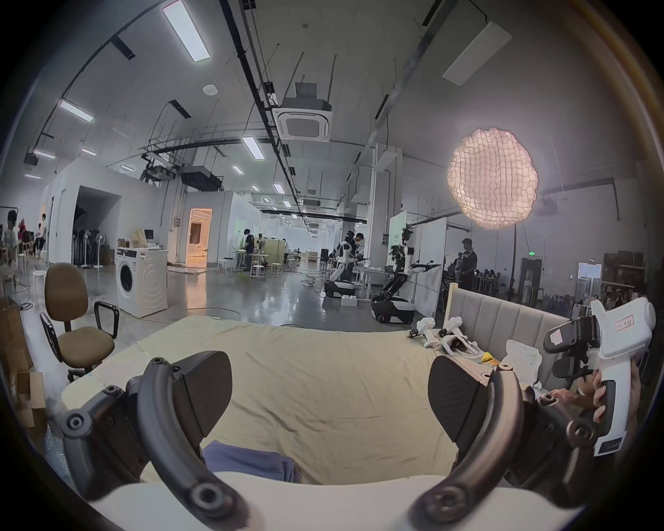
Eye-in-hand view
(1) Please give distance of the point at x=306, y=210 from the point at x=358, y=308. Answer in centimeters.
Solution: 549.2 cm
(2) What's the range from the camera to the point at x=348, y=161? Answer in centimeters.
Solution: 731.8 cm
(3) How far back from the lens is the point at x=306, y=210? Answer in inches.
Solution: 313.4 in
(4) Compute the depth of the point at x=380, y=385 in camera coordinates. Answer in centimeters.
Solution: 70.8 cm
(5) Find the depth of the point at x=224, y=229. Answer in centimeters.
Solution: 635.9 cm
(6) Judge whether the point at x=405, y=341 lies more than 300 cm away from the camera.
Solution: no
